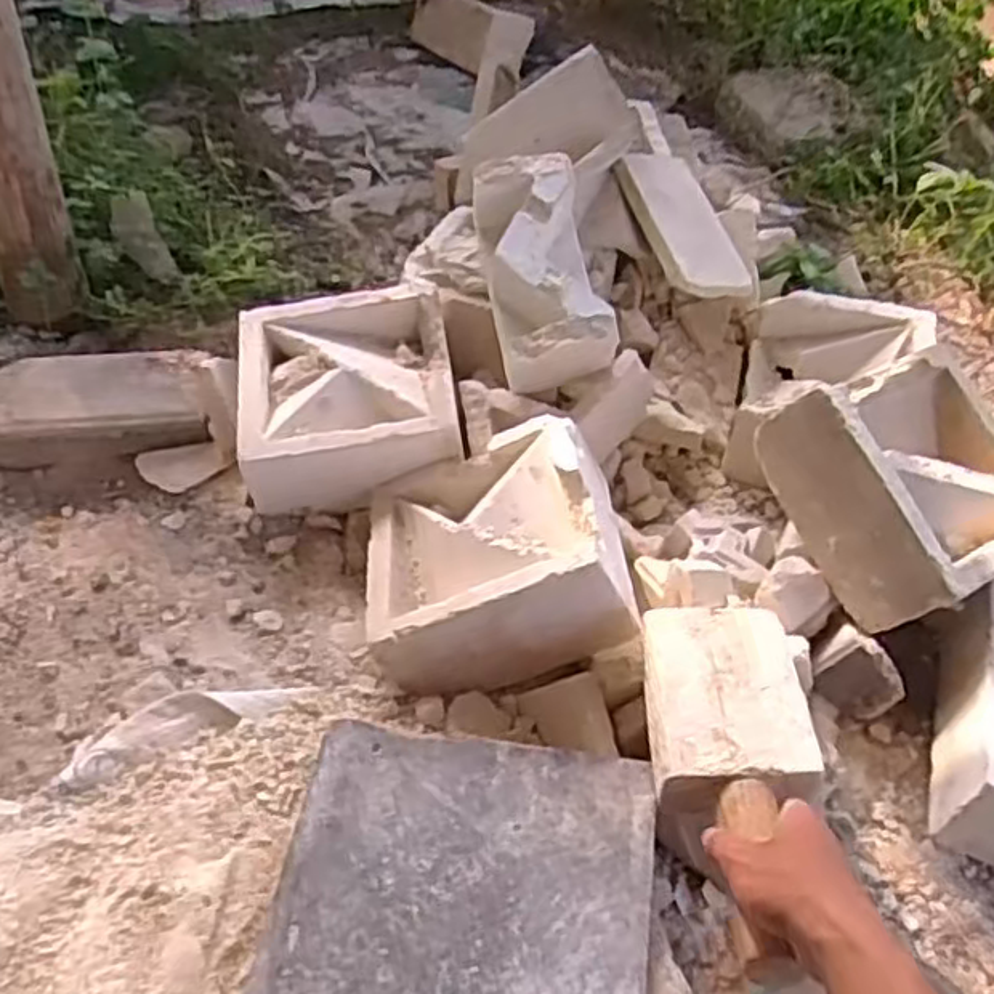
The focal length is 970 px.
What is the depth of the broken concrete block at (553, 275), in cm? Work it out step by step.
Endpoints: (512, 156), (562, 386)
Actual span ~ 22.9 cm
Span in pixels = sqrt((562 - 512)**2 + (386 - 156)**2) = 235 px
Depth = focal length * actual span / span in pixels = 970 * 22.9 / 235 = 94.5 cm
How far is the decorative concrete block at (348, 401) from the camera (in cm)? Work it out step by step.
Endpoints: (346, 293), (346, 511)
Actual span ~ 21.2 cm
Span in pixels = 511 - 293 = 218 px
Depth = focal length * actual span / span in pixels = 970 * 21.2 / 218 = 94.3 cm
